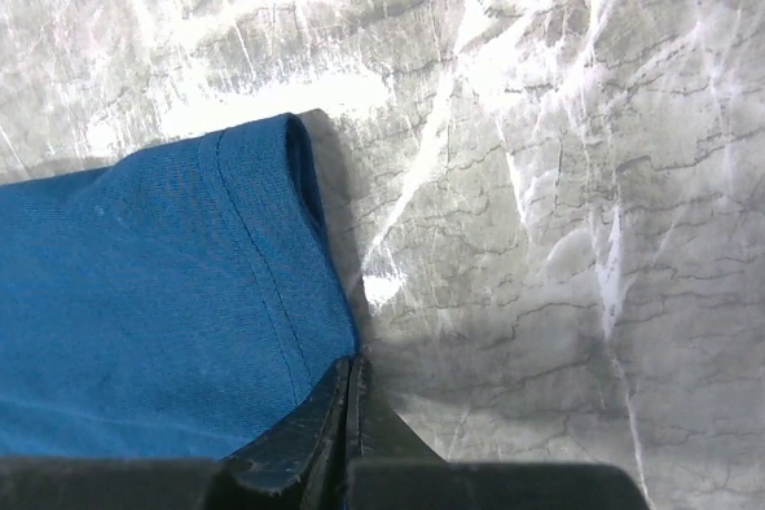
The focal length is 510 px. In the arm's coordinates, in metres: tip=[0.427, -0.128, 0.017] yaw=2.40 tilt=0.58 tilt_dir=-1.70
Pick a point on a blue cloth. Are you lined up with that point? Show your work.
Blue cloth: at (145, 307)
Where the gripper would land: (356, 364)
Offset right in the picture ≈ -0.072 m
Offset up in the picture ≈ 0.011 m
Picture right, in the arm's axes = (cos(yaw), sin(yaw)) = (cos(2.40), sin(2.40)) = (-0.737, 0.675)
Picture up, in the arm's axes = (-sin(yaw), cos(yaw)) = (-0.675, -0.737)
Move = offset right × picture right + offset up × picture up = -0.072 × (-0.737, 0.675) + 0.011 × (-0.675, -0.737) = (0.046, -0.057) m
Goal = tip + move = (0.427, -0.128) + (0.046, -0.057) = (0.473, -0.185) m
Distance to move = √(0.046² + (-0.057)²) = 0.073 m
Lined up (within 0.02 m)? 0.073 ≥ 0.02, so no
